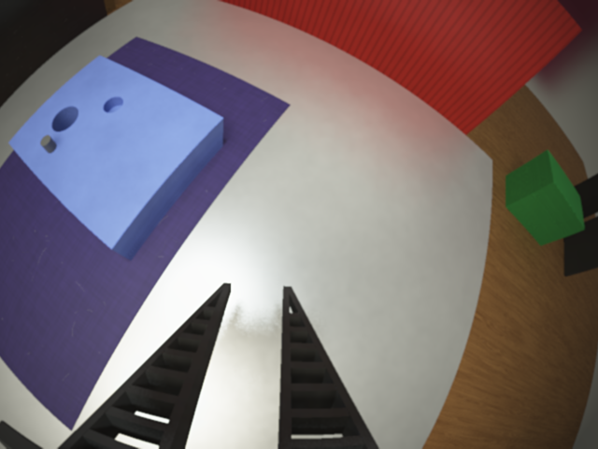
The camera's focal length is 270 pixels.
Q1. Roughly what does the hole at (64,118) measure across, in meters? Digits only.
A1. 0.033

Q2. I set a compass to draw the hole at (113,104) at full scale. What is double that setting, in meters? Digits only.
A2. 0.022

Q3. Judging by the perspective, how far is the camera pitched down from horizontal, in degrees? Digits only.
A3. 66

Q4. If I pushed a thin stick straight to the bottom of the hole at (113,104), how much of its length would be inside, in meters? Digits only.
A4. 0.013

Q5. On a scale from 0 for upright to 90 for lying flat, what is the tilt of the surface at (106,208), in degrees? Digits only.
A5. 90

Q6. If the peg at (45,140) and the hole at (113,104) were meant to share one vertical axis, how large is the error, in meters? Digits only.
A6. 0.073

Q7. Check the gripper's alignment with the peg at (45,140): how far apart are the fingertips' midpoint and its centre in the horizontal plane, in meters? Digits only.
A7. 0.225

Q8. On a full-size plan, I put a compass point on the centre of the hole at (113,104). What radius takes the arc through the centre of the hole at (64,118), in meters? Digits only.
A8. 0.055

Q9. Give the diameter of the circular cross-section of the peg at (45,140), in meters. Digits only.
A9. 0.012

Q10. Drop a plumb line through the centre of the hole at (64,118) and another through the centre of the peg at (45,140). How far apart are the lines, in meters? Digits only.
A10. 0.035

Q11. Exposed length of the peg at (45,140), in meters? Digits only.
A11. 0.013

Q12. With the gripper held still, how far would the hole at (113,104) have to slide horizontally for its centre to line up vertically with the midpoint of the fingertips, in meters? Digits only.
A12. 0.215

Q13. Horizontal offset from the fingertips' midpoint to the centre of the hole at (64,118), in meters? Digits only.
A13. 0.244

